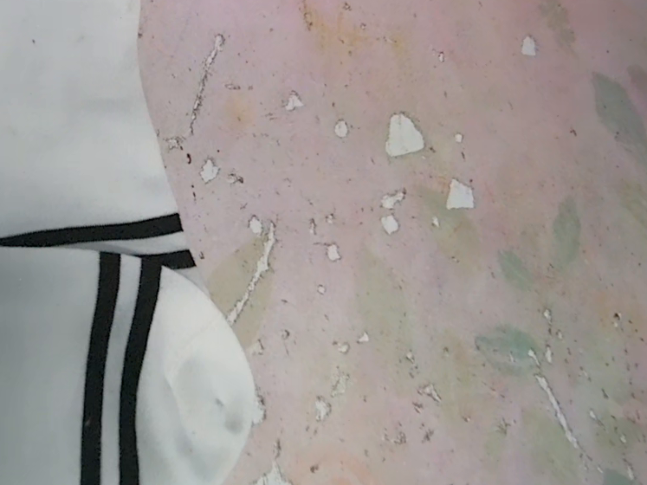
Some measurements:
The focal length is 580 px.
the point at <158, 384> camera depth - 6.9 in
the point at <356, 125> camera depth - 9.8 in
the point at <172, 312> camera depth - 7.1 in
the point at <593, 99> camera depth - 13.6 in
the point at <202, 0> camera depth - 8.4 in
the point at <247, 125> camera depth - 8.5 in
